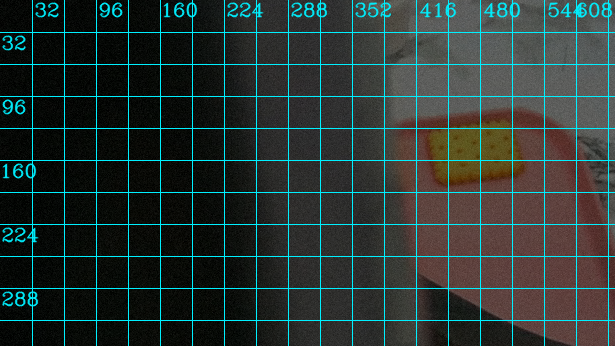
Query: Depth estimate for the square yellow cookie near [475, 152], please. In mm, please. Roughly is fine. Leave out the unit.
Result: 285
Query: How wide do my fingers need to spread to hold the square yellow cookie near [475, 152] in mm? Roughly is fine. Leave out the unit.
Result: 48
